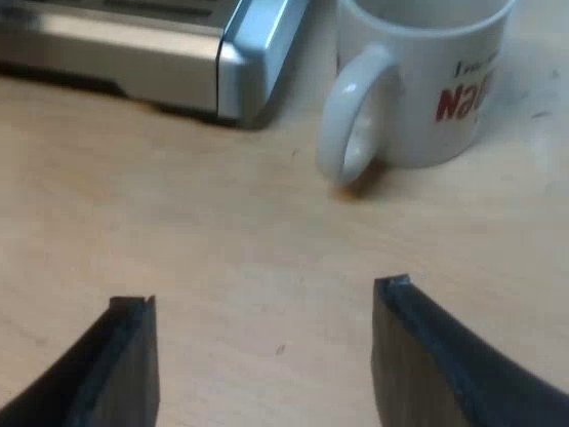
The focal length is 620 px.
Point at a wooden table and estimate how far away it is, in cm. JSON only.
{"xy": [118, 201], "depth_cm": 34.7}
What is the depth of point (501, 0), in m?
0.297
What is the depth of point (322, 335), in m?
0.292
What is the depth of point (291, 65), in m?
0.403
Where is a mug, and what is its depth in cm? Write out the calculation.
Location: (425, 68)
Opposite edges: (336, 53), (492, 71)
Span in the image = sqrt((492 - 336)^2 + (71 - 53)^2) = 157 px
Physical span ≈ 7.4 cm
Distance from the camera = focal length * physical span / span in the image = 620 * 7.4 / 157 = 29.2 cm
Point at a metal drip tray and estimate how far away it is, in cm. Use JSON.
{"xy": [251, 47], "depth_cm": 33.8}
